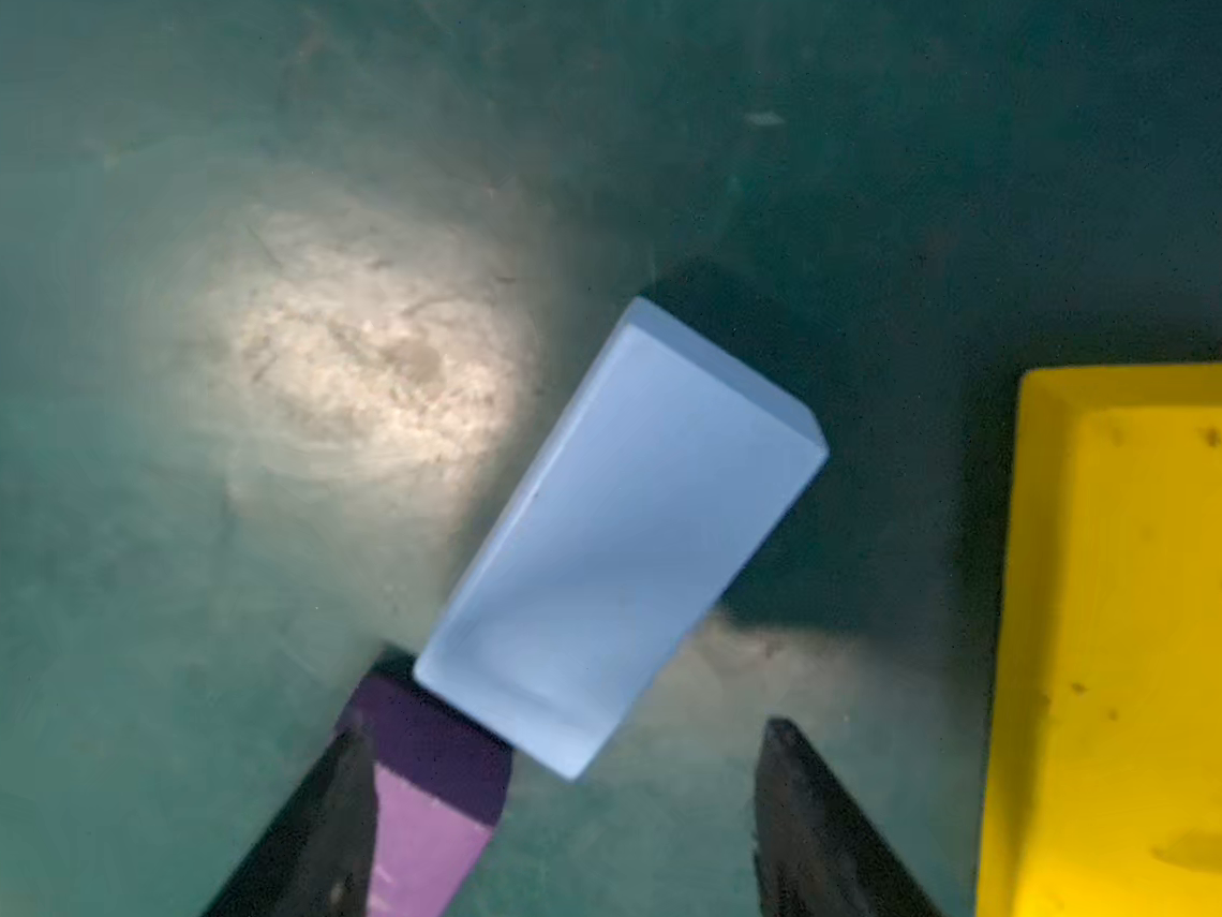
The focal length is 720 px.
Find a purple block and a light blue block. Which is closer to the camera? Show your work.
Purple block: pixel (446, 765), depth ≈ 11.2 cm
Light blue block: pixel (682, 456), depth ≈ 8.7 cm
Compare the depths: 8.7 < 11.2
Closer: light blue block
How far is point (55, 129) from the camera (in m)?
0.104
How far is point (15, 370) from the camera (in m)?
0.117
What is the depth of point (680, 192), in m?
0.094
